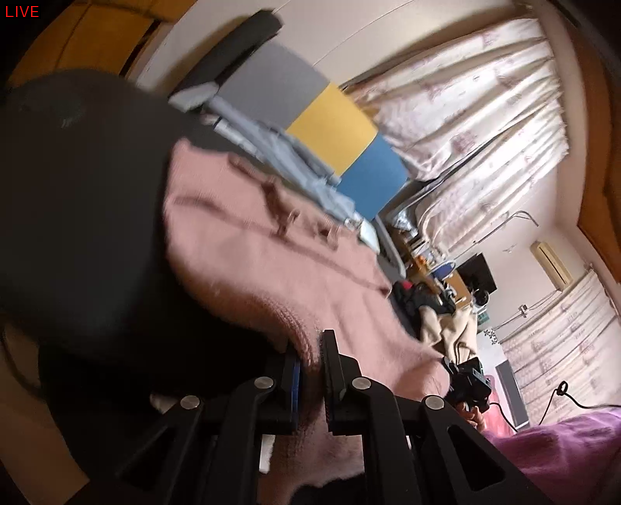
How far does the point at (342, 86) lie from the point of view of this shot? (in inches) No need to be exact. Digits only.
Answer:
42
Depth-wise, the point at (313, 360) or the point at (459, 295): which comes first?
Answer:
point at (313, 360)
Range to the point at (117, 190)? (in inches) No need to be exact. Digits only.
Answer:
8
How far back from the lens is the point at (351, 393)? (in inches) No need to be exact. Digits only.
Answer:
3
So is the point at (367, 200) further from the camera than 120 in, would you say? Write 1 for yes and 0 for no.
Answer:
0
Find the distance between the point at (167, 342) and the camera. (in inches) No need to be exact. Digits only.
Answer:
7
